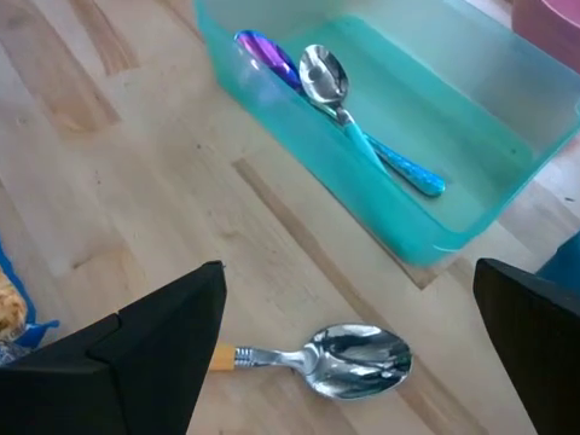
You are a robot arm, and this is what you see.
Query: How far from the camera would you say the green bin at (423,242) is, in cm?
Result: 22.3 centimetres
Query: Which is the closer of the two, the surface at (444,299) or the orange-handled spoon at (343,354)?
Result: the orange-handled spoon at (343,354)
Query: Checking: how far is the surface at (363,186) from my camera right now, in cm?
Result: 24.2 centimetres
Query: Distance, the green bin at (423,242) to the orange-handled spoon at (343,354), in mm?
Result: 78 millimetres
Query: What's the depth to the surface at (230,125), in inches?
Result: 12.3 inches
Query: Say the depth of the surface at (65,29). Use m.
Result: 0.354 metres
